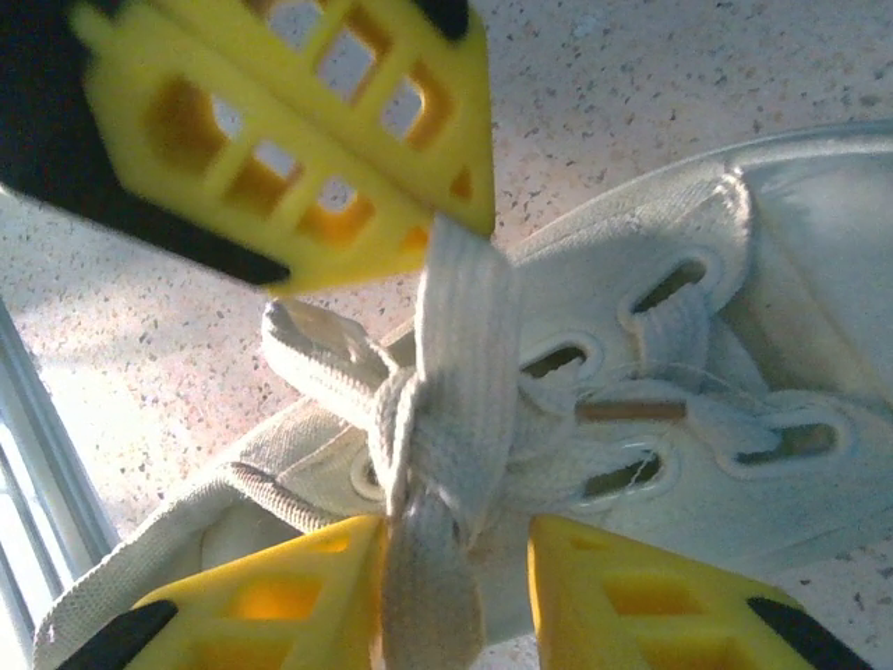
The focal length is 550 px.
Query: Suppose the knot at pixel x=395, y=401 stays put and the white sneaker is blown toward it. Would the white sneaker drift to the right in the photo?
Result: No
Query: Would the NumPy slice img[:, :img.shape[1] // 2] include the white sneaker?
Result: No
